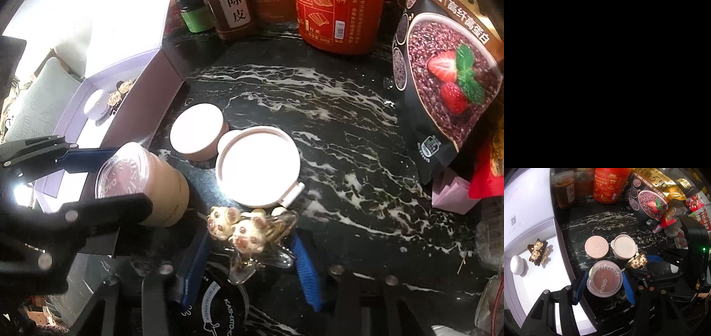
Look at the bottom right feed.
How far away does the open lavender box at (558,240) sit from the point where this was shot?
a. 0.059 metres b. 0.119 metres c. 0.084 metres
b.
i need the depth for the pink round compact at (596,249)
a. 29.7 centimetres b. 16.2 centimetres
b.
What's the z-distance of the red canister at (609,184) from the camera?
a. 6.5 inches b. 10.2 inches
a.
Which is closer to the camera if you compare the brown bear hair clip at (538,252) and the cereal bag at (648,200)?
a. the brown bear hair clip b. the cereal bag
a.
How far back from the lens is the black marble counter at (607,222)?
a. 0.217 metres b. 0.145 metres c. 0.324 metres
a.
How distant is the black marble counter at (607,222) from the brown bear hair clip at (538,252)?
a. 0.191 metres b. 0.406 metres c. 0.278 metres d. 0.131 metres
a.
